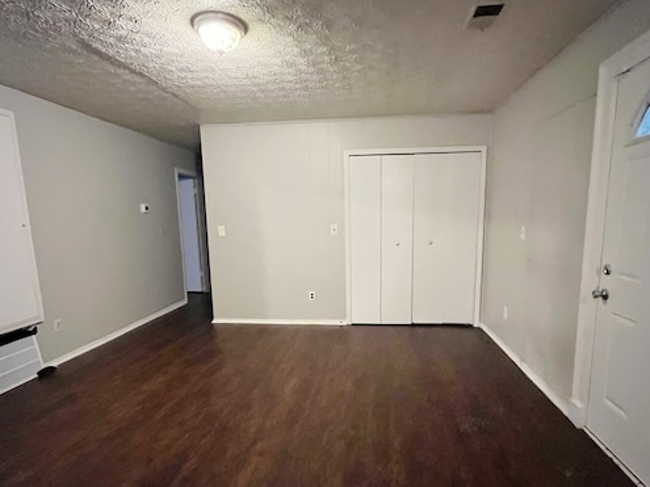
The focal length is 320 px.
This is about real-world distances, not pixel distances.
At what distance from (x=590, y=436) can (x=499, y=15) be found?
2.45m

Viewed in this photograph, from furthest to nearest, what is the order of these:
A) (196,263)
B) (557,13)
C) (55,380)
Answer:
(196,263), (55,380), (557,13)

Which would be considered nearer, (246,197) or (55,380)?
(55,380)

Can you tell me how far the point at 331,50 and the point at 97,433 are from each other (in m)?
2.89

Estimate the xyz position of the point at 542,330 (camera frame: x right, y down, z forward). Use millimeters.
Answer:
(1657, 667, 2298)

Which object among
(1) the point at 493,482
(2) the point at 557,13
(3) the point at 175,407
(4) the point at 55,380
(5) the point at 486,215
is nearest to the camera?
(1) the point at 493,482

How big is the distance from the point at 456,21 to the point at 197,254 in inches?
206

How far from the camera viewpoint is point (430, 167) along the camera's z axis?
3.62m

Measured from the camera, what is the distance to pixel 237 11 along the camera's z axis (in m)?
1.83

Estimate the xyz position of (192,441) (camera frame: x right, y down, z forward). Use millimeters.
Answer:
(-789, 1197, 1859)

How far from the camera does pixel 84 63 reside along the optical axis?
243cm

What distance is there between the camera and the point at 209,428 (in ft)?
6.48

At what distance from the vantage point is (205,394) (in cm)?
239

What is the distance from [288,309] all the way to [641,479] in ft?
10.9

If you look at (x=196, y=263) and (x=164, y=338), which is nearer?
(x=164, y=338)

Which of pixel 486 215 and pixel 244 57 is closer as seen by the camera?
pixel 244 57

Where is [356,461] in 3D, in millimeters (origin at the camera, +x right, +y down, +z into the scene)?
(175, 1191, 1637)

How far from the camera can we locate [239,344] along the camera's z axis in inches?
133

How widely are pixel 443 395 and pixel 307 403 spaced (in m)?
1.00

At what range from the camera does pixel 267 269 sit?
4030 millimetres

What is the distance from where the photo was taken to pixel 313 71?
258cm

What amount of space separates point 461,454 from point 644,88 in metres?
2.04

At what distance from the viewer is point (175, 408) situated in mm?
2212
